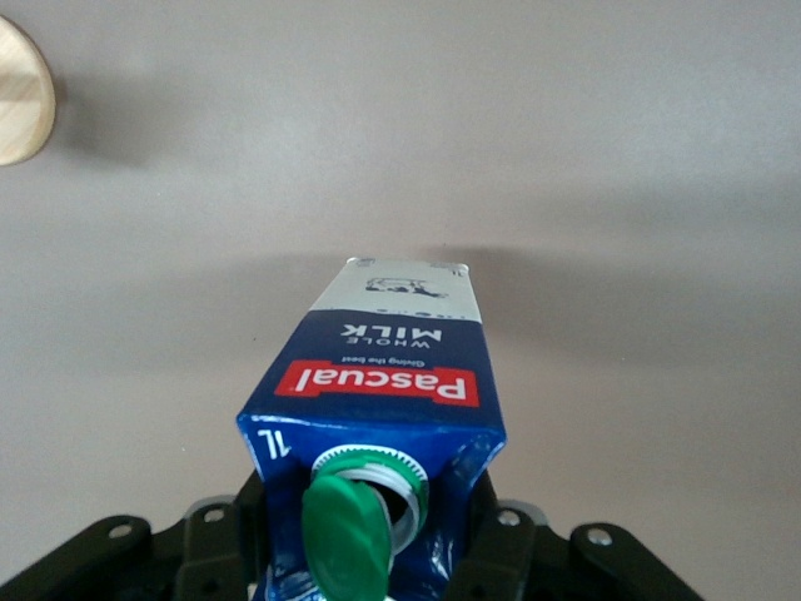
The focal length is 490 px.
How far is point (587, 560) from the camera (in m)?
0.10
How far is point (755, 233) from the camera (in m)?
0.42
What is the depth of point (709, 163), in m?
0.41
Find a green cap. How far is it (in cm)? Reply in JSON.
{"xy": [346, 537], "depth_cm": 11.4}
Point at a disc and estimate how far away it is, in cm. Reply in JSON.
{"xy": [20, 94], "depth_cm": 42.7}
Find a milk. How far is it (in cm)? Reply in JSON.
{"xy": [383, 374], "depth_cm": 14.8}
